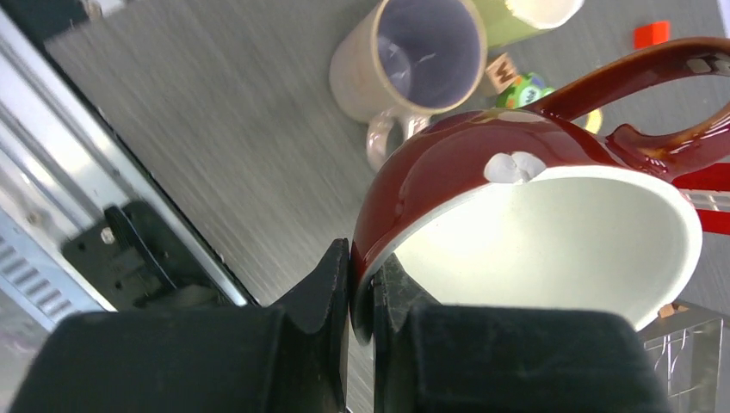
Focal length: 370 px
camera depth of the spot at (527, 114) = 117 mm
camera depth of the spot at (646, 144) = 109 mm
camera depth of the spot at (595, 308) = 150 mm
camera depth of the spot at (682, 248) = 116 mm
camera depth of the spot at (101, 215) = 288 mm
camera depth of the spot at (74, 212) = 282 mm
